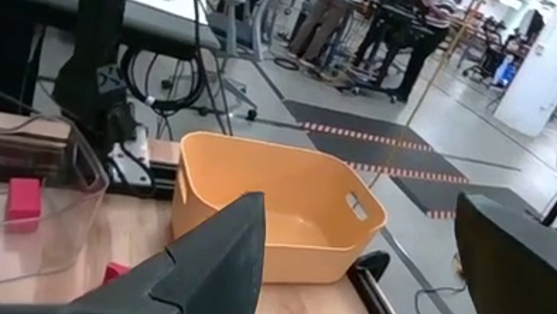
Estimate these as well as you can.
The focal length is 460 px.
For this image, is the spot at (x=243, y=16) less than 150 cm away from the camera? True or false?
false
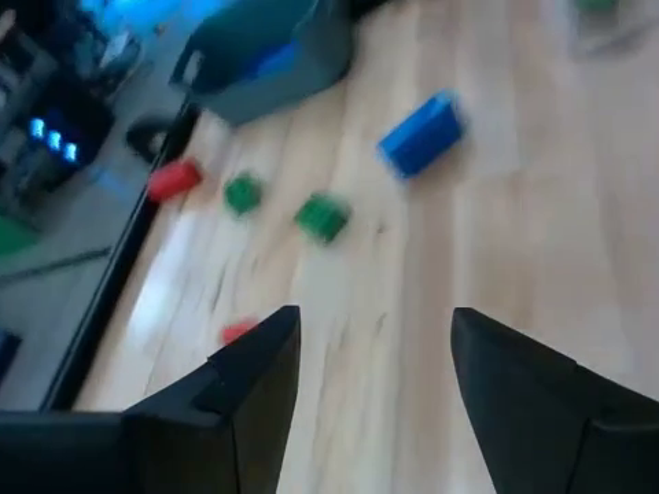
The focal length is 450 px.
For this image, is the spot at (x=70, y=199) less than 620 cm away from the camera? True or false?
true
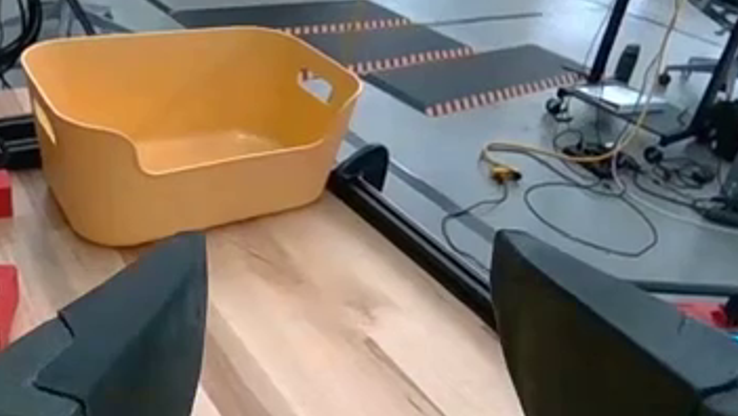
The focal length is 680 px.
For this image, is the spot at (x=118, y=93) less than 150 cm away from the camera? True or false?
true
